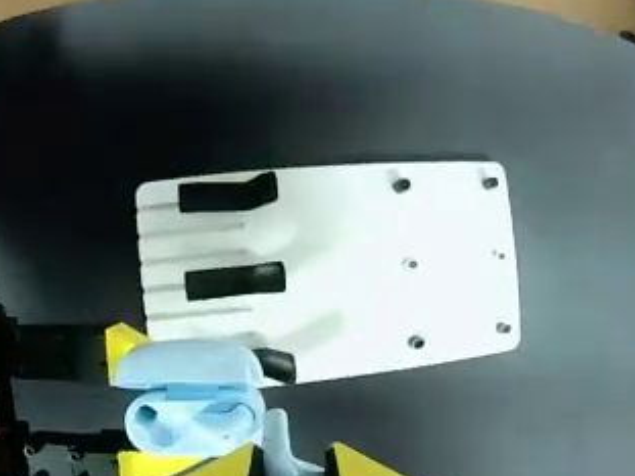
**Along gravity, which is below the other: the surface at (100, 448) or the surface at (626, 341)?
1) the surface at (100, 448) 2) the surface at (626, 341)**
2

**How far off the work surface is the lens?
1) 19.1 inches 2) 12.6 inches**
2

